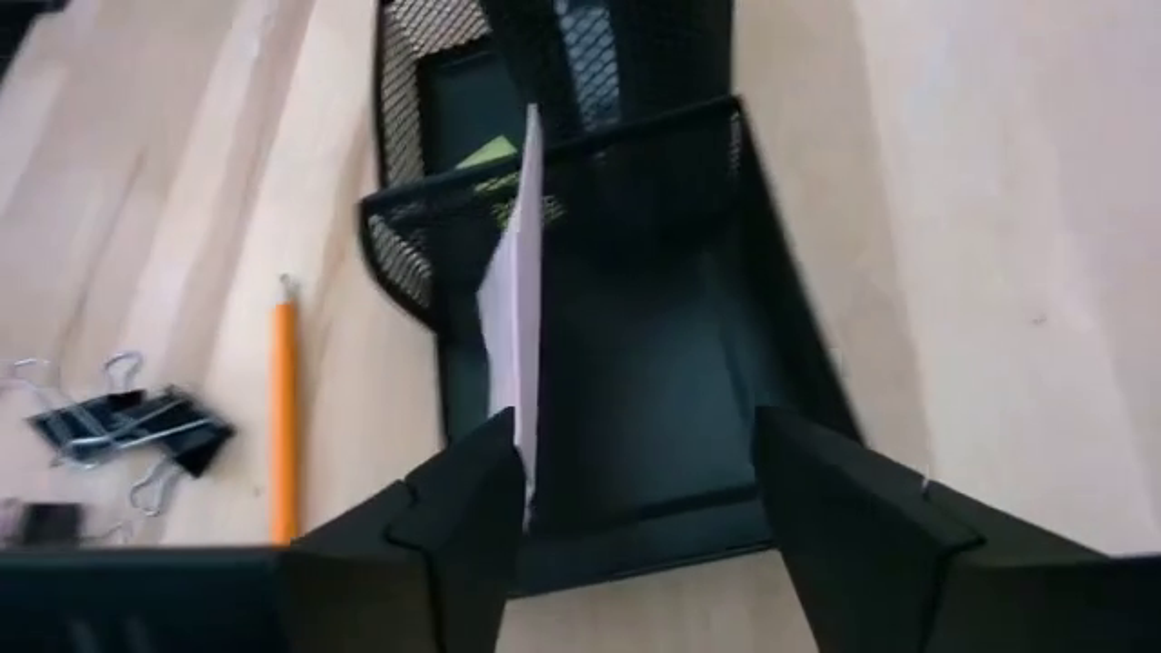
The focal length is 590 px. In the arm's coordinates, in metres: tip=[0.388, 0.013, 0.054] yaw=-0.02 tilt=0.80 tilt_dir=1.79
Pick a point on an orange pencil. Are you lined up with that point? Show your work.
Orange pencil: pixel (283, 361)
Where the gripper would land if lowered vertically: (672, 481)
Gap right in the picture: about -0.128 m
Gap up in the picture: about 0.042 m
Picture right, in the arm's axes = (cos(yaw), sin(yaw)) = (cos(-0.02), sin(-0.02)) = (1.000, -0.020)
Picture up, in the arm's axes = (-sin(yaw), cos(yaw)) = (0.020, 1.000)
Move = gap right * picture right + gap up * picture up = -0.128 * (1.000, -0.020) + 0.042 * (0.020, 1.000) = (-0.127, 0.045) m
New position = tip + move = (0.388, 0.013) + (-0.127, 0.045) = (0.261, 0.058) m
Distance to move = sqrt((-0.127)^2 + 0.045^2) = 0.135 m
Lined up (within 0.02 m)? 0.135 >= 0.02, so no
